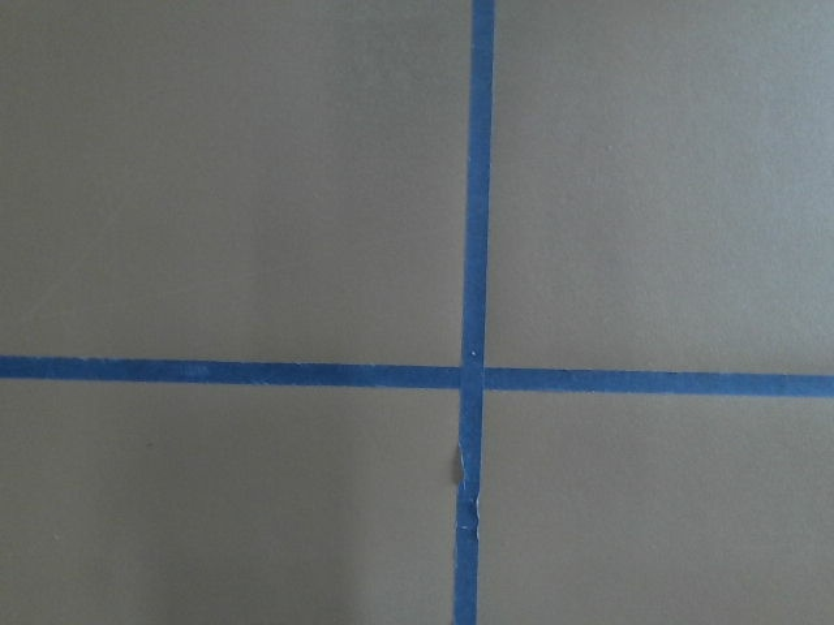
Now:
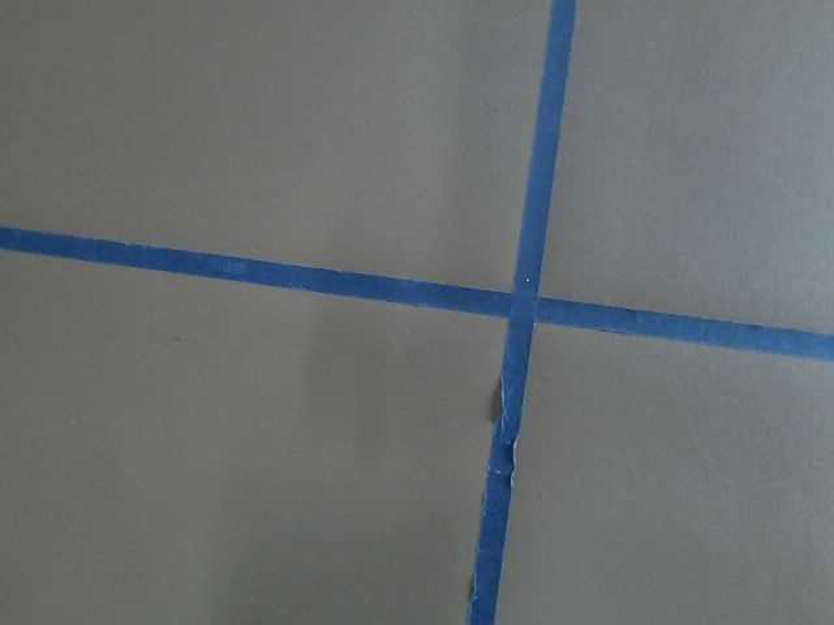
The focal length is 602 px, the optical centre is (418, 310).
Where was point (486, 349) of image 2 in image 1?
[443, 420]
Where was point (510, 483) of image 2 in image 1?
[476, 536]
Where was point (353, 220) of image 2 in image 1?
[306, 313]
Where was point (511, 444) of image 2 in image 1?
[474, 501]
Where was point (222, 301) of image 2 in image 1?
[188, 404]
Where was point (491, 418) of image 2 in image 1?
[454, 481]
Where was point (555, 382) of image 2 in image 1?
[507, 442]
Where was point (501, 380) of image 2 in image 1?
[458, 446]
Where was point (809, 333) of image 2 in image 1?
[716, 374]
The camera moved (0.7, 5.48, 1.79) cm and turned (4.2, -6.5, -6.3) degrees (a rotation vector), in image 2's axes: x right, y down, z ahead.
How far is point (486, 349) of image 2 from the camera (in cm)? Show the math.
Match in image 1: (443, 420)
Lens distortion: small
Corrected for the turn = (443, 420) rotated by (-4.2, 6.5, 6.3) degrees = (498, 474)
Disparity in y = 474 - 349 = 125 px
Pixels from centre = 474 - 310 = 164 px
Depth = (focal length · move down - pixels from centre · move ahead) / disparity = (602 · 5.48 - 164 · 1.79) / 125 = (3298.96 - 293.56) / 125 = 3005.4 / 125 = 24.0 cm
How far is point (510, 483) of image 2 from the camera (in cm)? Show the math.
Match in image 1: (476, 536)
Lens distortion: small
Corrected for the turn = (476, 536) rotated by (-4.2, 6.5, 6.3) degrees = (520, 601)
Disparity in y = 601 - 483 = 118 px
Pixels from centre = 601 - 310 = 291 px
Depth = (focal length · move down - pixels from centre · move ahead) / disparity = (602 · 5.48 - 291 · 1.79) / 118 = (3298.96 - 520.89) / 118 = 2778.07 / 118 = 23.5 cm
